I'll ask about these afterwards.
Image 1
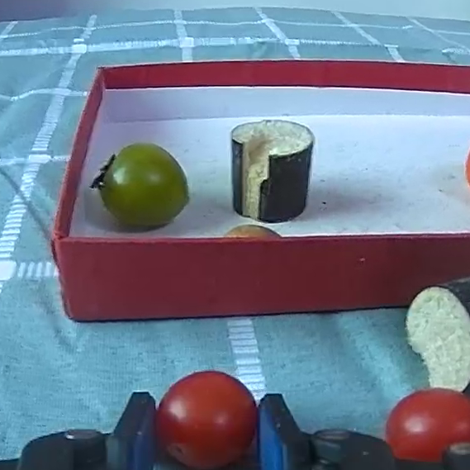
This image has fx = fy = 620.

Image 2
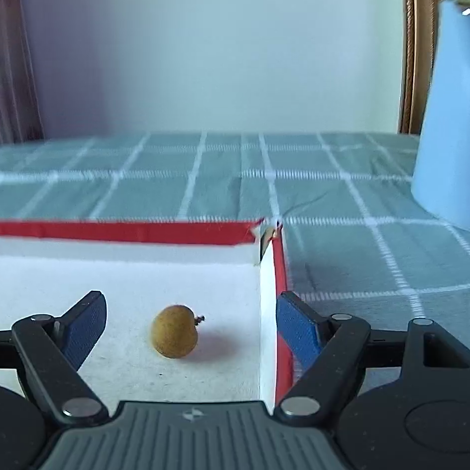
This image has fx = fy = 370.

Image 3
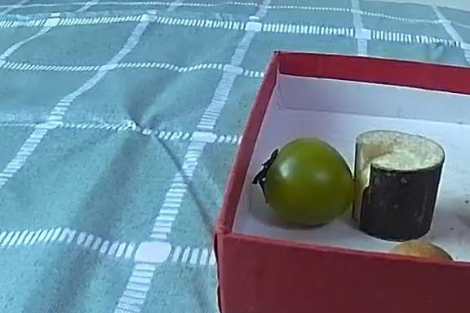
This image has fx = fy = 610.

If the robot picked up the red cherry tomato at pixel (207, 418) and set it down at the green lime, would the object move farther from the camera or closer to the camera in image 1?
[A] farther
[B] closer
A
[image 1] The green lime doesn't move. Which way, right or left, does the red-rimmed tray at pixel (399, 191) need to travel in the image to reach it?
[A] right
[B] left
B
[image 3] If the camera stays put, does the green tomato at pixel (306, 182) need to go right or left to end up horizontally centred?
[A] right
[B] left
B
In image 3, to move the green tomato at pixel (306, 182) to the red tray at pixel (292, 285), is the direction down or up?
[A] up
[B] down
B
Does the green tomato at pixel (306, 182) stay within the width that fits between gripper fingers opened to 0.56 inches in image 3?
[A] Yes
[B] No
B
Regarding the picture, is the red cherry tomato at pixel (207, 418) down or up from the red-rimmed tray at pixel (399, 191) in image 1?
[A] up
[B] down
B
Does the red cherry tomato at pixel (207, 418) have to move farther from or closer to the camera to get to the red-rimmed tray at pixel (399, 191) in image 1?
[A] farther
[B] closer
A
